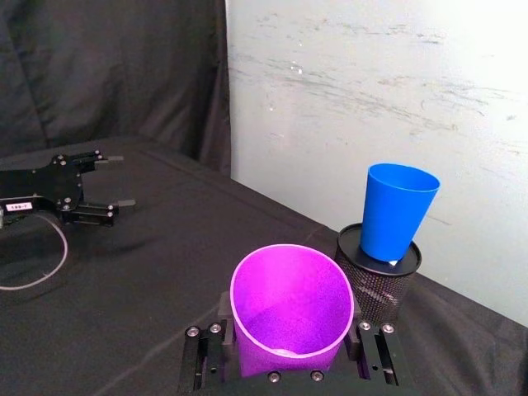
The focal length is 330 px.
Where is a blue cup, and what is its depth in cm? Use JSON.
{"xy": [400, 190], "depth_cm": 27.1}
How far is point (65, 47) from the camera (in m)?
0.667
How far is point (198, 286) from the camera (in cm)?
39.7
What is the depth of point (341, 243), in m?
0.335
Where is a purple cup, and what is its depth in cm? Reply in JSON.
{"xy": [292, 300], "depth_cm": 17.6}
